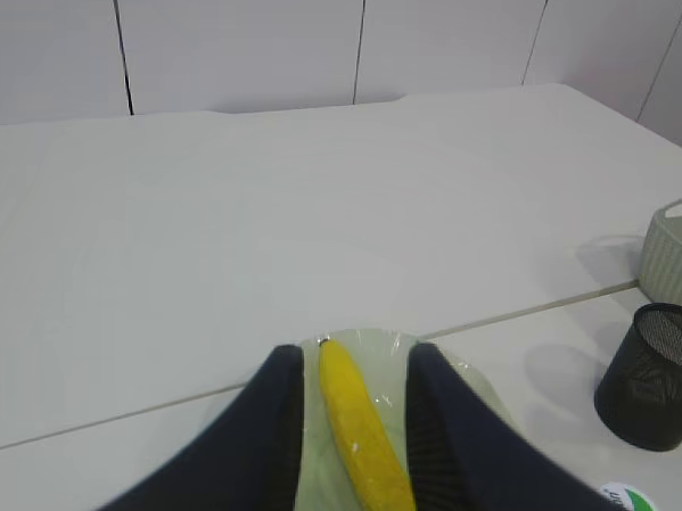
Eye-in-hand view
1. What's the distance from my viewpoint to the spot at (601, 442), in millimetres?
503 mm.
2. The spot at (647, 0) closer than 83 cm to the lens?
no
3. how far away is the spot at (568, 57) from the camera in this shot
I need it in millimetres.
I'd say 1214 mm.
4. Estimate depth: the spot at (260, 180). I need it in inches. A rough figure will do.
Its depth is about 32 in.
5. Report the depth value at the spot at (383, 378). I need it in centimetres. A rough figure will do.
Its depth is about 51 cm.
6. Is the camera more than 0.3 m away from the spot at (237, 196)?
yes
